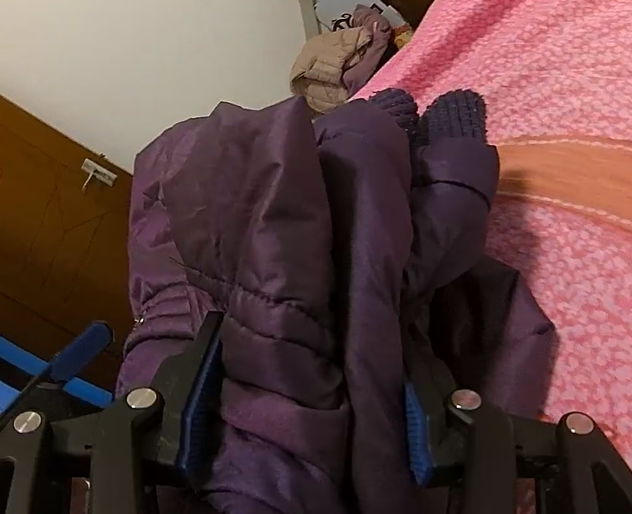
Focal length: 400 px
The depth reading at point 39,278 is five feet.
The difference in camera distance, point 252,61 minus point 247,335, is five feet.
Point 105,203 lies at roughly five feet from the camera.
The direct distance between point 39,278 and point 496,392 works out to six feet.
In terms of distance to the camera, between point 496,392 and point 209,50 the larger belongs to point 209,50.
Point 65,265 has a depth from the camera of five feet.
